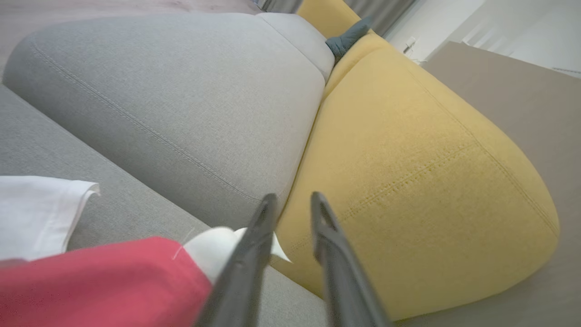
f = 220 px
The backrest located at (408, 181) appears at a camera distance of 0.29 meters.
The spot at (289, 93) appears at a camera distance of 0.75 meters.
The garment located at (100, 282) appears at a camera distance of 0.11 meters.
The spot at (366, 88) appears at a camera distance of 0.65 meters.
The spot at (344, 72) appears at a camera distance of 1.28 meters.
